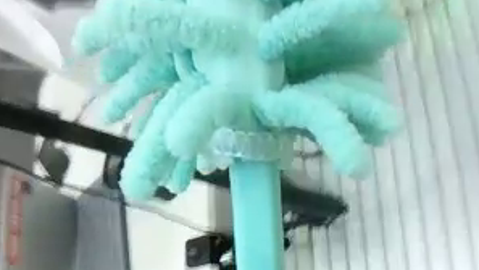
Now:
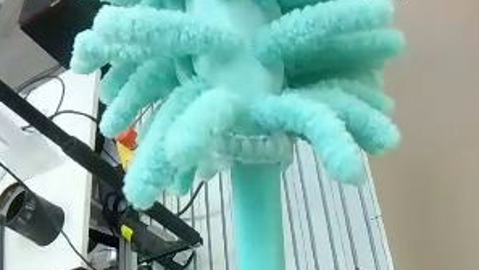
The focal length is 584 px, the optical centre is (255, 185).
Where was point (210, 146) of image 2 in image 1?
moved
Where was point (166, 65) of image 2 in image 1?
moved
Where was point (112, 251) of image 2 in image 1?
hidden
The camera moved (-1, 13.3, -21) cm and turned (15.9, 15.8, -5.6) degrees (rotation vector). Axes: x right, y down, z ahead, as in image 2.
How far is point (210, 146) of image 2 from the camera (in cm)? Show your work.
Same point in image 1: it moved, so can't triangulate
Estimated depth ≈ 10.2 cm
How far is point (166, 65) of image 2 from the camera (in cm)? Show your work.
Same point in image 1: it moved, so can't triangulate
Estimated depth ≈ 10.8 cm
